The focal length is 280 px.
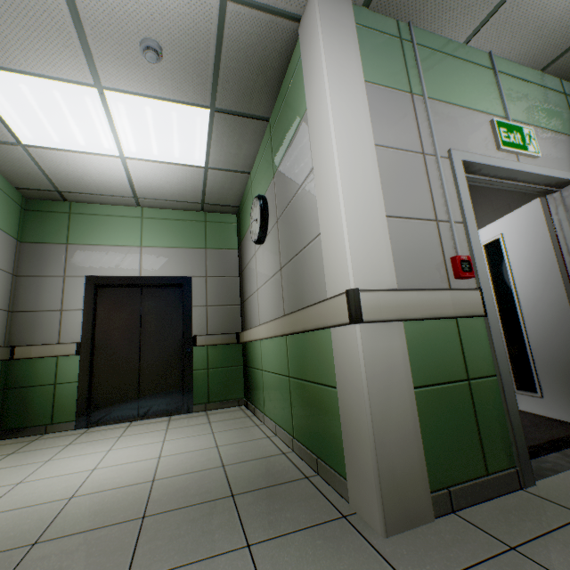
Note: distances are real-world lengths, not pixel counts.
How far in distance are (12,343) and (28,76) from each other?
3.24 m

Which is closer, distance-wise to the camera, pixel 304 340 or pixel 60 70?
pixel 304 340

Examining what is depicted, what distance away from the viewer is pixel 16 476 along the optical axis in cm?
236

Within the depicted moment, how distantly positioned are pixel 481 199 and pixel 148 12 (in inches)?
175

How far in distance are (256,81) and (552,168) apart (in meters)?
2.70

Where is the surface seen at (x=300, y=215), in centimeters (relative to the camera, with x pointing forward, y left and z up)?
(228, -12, 55)

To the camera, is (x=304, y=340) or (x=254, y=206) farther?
(x=254, y=206)

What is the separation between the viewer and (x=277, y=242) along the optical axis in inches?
113

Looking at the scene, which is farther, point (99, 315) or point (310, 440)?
point (99, 315)

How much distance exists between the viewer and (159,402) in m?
4.29

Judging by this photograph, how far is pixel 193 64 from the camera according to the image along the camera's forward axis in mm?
2439

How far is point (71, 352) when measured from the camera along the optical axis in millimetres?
3945

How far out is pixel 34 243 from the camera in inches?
163

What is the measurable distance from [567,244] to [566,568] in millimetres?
2538

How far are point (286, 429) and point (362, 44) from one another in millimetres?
3153

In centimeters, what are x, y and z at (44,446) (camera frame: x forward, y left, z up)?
(313, 265, -178)

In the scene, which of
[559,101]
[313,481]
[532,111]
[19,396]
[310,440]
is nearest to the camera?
[313,481]

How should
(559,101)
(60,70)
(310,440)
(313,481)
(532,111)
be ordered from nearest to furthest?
1. (313,481)
2. (310,440)
3. (60,70)
4. (532,111)
5. (559,101)

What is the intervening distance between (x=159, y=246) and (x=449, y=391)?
4451mm

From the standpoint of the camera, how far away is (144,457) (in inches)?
101

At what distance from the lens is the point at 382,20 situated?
216 centimetres

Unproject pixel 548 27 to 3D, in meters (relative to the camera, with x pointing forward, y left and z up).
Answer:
(2.36, -2.18, 2.13)

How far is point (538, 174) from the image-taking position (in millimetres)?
2332
